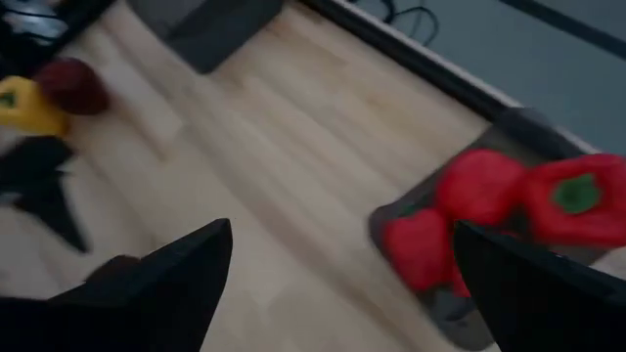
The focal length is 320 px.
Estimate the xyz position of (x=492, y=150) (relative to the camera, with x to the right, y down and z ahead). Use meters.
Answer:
(0.176, -0.028, 0.314)

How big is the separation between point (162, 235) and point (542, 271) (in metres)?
0.42

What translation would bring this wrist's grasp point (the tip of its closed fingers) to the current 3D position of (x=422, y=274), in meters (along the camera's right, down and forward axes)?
(0.086, 0.068, 0.178)

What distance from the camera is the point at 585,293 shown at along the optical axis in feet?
0.20

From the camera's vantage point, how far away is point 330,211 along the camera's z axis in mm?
379

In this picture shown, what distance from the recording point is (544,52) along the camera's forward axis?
125.5cm

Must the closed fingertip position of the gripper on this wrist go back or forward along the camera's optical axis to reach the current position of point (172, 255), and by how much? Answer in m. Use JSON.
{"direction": "back", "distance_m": 0.033}

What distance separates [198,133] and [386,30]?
294 mm

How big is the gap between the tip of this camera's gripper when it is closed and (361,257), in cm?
26.0

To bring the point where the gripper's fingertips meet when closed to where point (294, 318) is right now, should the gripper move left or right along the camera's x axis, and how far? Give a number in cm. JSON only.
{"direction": "left", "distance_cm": 3.3}

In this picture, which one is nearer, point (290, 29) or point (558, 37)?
point (290, 29)

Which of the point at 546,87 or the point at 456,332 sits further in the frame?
the point at 546,87

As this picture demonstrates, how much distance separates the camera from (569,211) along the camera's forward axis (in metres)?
0.23

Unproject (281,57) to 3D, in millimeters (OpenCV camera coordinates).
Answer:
(-50, -176, 462)

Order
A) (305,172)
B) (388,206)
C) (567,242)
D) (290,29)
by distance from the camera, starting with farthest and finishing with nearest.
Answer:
(290,29)
(305,172)
(388,206)
(567,242)

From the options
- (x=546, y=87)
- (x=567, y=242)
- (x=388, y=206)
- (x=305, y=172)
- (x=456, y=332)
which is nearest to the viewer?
(x=567, y=242)

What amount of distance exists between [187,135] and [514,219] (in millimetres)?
408

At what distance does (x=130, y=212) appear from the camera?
1.410ft

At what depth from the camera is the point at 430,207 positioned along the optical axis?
0.31 meters

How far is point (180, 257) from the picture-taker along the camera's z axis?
75mm

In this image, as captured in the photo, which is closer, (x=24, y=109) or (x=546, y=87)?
(x=24, y=109)

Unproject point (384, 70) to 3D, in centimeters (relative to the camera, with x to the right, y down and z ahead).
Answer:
(9.3, -14.3, 42.3)

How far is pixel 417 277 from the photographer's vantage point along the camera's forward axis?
28.8 cm

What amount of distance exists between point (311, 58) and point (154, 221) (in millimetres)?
310

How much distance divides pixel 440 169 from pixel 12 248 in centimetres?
58.4

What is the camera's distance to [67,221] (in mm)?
282

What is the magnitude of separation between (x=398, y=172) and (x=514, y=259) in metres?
0.30
